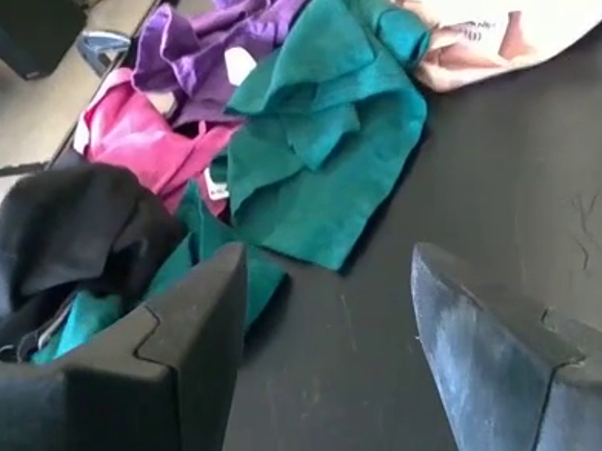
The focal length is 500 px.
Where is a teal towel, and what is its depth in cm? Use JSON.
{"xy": [328, 102], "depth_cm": 35.2}
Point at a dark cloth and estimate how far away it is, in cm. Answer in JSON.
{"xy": [86, 233], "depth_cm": 31.4}
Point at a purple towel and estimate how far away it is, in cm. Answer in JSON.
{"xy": [185, 43], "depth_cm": 42.7}
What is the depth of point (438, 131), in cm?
32.4
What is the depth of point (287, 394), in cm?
26.2
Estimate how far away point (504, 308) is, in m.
0.07
